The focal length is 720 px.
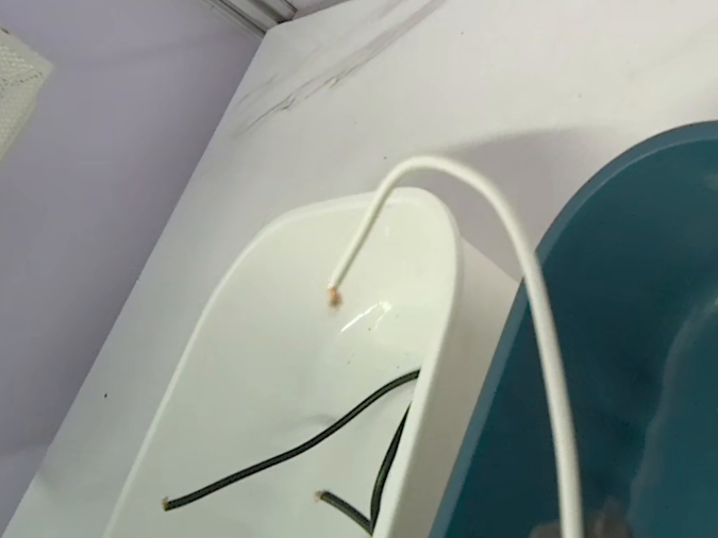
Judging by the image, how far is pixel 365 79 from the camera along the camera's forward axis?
0.48m

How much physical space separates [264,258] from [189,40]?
0.41 metres

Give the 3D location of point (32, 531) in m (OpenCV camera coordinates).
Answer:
(-0.196, 0.152, 0.580)

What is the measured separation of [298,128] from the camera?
53.4 cm

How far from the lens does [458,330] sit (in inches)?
8.79

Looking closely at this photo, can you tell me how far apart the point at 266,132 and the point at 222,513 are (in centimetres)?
29.8

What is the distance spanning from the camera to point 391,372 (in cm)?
33.5

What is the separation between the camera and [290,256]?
0.34m

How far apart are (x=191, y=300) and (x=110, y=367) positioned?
0.10 m

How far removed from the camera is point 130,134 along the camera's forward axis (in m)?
0.68

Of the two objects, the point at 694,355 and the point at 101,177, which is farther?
the point at 101,177

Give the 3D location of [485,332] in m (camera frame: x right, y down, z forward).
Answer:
(0.041, 0.019, 0.232)

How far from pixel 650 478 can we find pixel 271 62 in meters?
0.51

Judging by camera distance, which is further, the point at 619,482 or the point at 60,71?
the point at 60,71

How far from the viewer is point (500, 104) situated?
0.35m

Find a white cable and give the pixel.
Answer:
[547, 326]

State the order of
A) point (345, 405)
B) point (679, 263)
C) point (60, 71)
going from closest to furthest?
point (679, 263)
point (345, 405)
point (60, 71)

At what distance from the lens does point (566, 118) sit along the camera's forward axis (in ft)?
1.02
